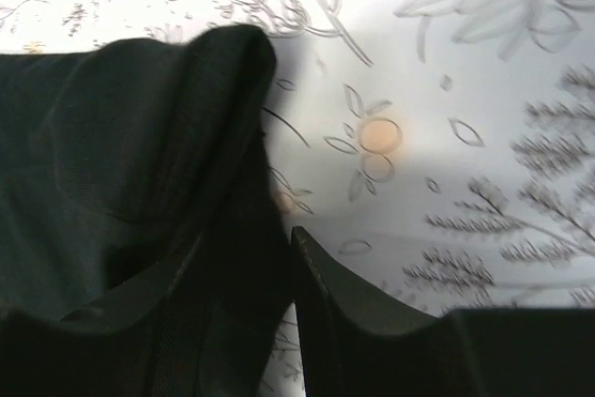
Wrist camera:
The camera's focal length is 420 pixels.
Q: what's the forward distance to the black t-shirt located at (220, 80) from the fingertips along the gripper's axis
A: Something like 1.0in.
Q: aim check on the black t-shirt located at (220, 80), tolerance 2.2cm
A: no
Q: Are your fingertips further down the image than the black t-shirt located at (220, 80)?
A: Yes.
